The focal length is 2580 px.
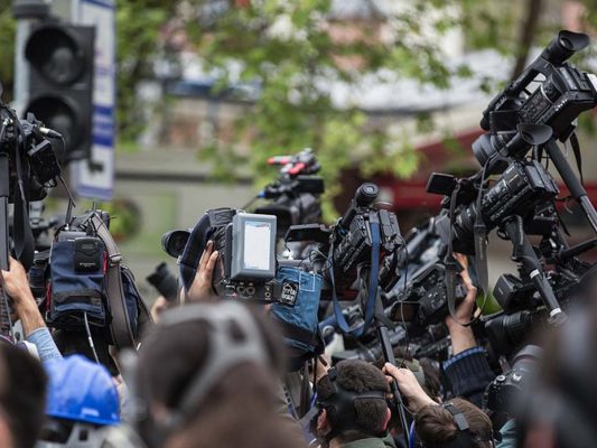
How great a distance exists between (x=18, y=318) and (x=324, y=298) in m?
2.48

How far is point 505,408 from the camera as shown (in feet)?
33.0

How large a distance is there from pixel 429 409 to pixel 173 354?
541cm

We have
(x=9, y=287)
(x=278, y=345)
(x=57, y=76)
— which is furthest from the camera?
(x=57, y=76)

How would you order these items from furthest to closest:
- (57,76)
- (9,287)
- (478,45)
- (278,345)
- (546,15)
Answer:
(546,15), (478,45), (57,76), (9,287), (278,345)

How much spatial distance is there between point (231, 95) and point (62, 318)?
72.5ft

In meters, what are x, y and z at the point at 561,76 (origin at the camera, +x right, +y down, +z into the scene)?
(1.07, -0.60, 10.44)

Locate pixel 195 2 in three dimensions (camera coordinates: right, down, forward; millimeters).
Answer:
(-1132, -2429, 28271)

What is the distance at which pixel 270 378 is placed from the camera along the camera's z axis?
15.8 ft

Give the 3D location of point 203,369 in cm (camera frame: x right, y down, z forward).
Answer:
(-17, 26, 466)

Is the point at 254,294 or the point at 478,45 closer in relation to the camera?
the point at 254,294

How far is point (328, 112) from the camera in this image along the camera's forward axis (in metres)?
26.5

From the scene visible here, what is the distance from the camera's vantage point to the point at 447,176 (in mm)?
11281

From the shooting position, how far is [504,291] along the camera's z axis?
11.3 m

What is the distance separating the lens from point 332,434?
9.92 metres

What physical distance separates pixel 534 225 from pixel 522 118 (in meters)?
0.48

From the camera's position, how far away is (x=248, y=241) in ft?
32.5

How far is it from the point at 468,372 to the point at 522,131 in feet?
5.40

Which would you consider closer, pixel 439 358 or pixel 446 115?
pixel 439 358

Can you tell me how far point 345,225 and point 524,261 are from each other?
116cm

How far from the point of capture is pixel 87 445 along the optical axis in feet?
20.2

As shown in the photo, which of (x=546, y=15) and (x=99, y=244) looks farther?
(x=546, y=15)

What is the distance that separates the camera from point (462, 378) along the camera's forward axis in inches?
463
